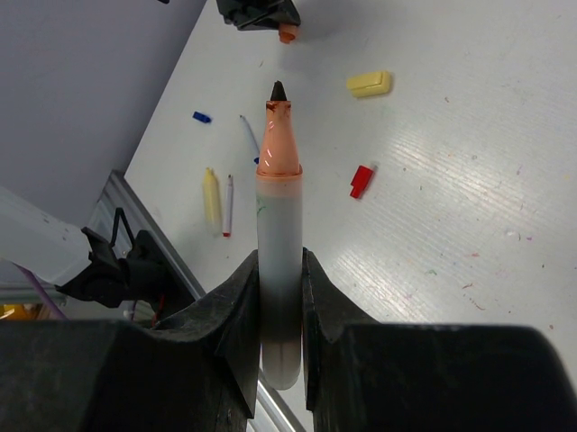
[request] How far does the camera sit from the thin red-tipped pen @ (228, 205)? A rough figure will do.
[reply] The thin red-tipped pen @ (228, 205) sits about 0.50 m away.
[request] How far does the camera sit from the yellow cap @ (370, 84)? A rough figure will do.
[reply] The yellow cap @ (370, 84) sits about 0.37 m away.
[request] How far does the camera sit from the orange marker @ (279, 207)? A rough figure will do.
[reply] The orange marker @ (279, 207) sits about 0.10 m away.
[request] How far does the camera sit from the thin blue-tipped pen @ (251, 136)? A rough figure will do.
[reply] The thin blue-tipped pen @ (251, 136) sits about 0.49 m away.
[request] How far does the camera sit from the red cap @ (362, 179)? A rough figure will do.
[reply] The red cap @ (362, 179) sits about 0.37 m away.
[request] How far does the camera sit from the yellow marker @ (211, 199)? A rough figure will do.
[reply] The yellow marker @ (211, 199) sits about 0.51 m away.
